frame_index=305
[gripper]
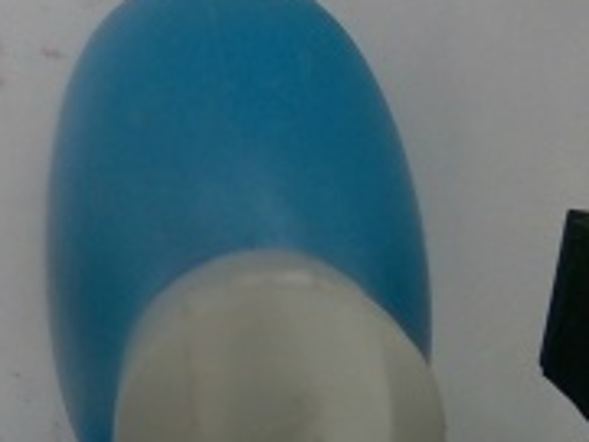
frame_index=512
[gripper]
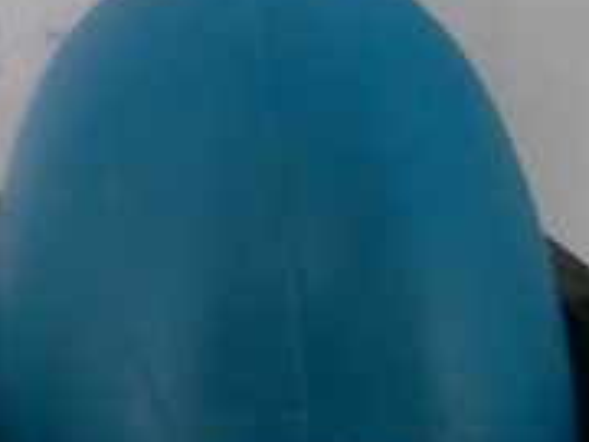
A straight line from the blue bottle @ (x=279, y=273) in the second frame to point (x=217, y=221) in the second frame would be 0.8 centimetres long.
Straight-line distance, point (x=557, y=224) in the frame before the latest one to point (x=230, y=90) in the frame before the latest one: 22.4 centimetres.
